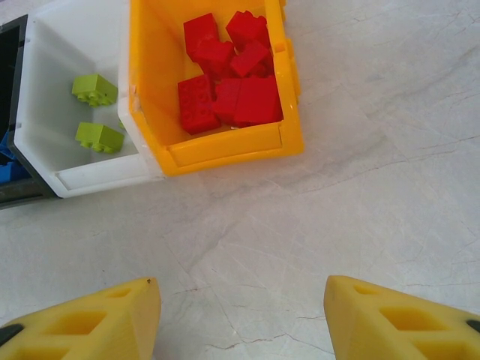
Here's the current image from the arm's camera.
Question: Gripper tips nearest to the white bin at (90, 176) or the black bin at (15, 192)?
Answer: white bin

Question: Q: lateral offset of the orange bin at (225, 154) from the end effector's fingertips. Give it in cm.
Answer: 1.1 left

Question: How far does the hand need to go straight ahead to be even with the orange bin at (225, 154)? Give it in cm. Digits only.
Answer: 15.2

